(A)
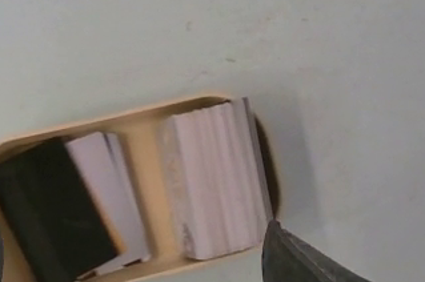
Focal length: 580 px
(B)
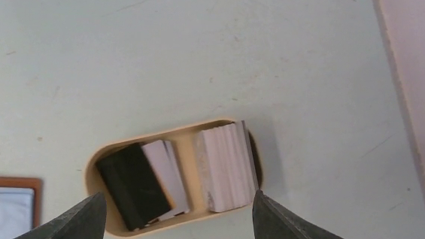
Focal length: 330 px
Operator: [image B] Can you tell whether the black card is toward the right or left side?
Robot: left
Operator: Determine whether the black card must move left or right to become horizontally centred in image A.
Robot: right
